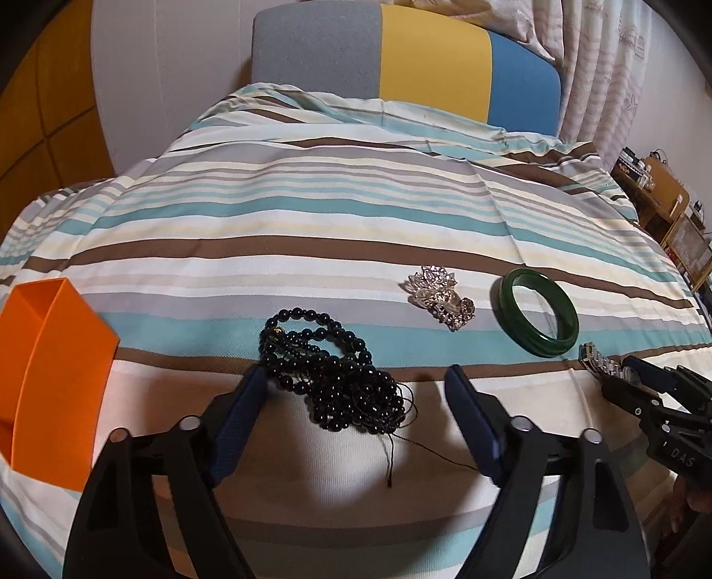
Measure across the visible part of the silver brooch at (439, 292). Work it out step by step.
Real size ~ 4.5 cm
Edges: (414, 274), (473, 317)
Size in the image = sqrt((473 - 414)**2 + (317 - 274)**2) = 73 px
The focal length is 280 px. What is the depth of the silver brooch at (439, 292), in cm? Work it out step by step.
Depth = focal length * real size / size in the image = 280 * 4.5 / 73 = 17.3 cm
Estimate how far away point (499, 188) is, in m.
0.271
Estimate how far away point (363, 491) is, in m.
0.090
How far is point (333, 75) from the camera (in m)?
0.588
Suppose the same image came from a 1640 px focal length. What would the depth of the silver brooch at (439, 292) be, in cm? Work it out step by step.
Depth = focal length * real size / size in the image = 1640 * 4.5 / 73 = 101.1 cm
